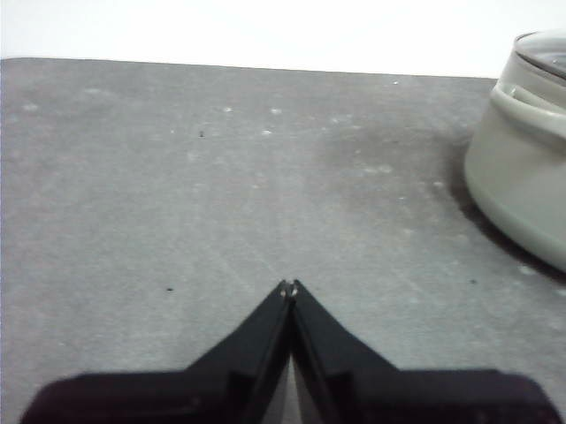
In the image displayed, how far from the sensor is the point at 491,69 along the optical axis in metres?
0.77

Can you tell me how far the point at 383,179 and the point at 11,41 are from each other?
2.071 ft

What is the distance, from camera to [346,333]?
94 mm

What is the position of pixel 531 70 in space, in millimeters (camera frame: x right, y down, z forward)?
(174, -103, 290)

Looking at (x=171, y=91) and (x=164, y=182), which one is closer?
(x=164, y=182)

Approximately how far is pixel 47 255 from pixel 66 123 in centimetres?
23.5

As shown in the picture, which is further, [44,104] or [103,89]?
[103,89]

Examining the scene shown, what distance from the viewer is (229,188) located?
37.9cm

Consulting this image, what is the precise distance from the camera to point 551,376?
0.24m

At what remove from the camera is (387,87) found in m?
0.66

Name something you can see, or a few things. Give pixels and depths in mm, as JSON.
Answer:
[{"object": "pot", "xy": [522, 185], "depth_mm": 297}]

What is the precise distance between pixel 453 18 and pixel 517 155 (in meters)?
0.52

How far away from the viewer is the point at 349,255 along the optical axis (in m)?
0.31

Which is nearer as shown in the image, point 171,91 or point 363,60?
point 171,91

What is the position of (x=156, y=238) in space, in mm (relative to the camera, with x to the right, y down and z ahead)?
(-103, 21, 312)

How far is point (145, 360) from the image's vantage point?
22.8 cm

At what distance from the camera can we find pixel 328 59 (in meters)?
0.72

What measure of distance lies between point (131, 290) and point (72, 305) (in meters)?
0.04
